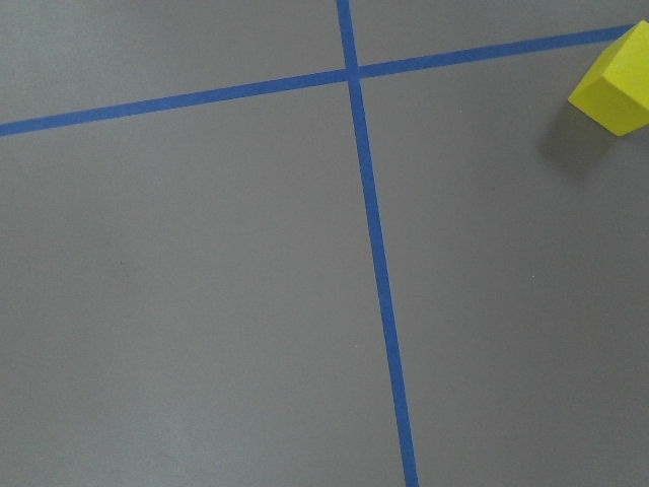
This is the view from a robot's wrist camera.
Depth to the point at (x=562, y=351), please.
14.7 inches
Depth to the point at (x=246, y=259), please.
15.2 inches
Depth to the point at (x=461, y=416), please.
14.9 inches
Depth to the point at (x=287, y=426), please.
15.2 inches
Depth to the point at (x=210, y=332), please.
15.3 inches
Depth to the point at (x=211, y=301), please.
15.3 inches
